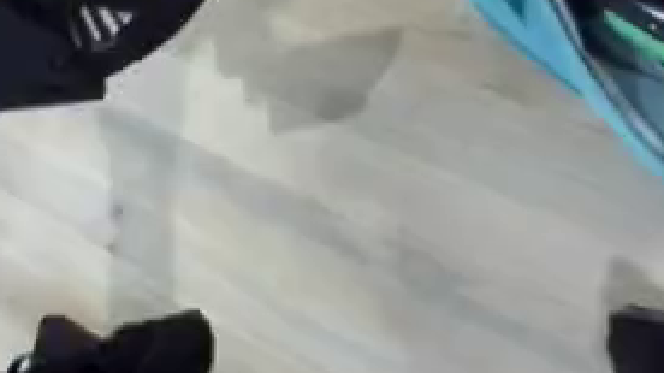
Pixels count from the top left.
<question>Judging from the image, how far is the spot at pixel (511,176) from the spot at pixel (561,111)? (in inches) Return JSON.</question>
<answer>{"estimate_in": 1.6}</answer>
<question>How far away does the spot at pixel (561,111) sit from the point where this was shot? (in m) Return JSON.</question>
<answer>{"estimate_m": 0.425}</answer>
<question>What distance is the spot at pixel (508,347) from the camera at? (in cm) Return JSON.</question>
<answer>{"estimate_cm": 43.9}</answer>
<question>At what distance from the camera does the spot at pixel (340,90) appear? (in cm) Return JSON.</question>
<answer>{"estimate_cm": 49.5}</answer>
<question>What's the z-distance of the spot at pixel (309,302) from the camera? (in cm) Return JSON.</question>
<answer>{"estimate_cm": 50.7}</answer>
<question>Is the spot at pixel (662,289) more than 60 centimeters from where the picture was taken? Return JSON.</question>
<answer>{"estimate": false}</answer>
